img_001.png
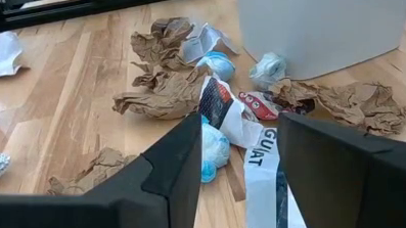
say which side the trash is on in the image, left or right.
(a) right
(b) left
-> (a)
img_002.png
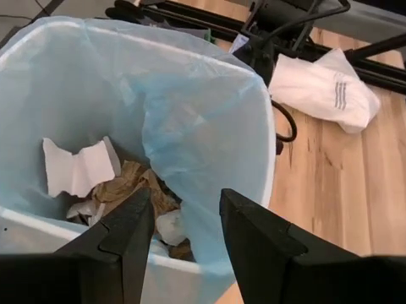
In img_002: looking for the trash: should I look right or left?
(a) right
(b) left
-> (b)
